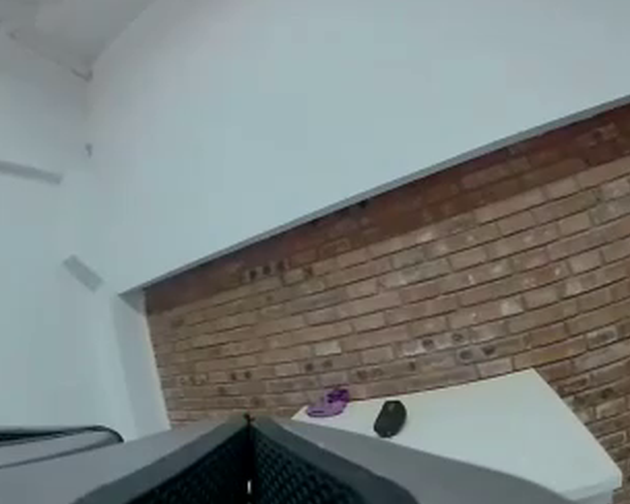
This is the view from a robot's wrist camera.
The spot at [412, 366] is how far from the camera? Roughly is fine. 41 in
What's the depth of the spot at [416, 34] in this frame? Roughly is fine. 37 in
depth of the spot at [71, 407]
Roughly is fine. 43 in
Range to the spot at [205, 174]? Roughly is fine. 48 in
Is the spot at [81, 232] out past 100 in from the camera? No
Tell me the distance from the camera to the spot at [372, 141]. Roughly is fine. 39 in
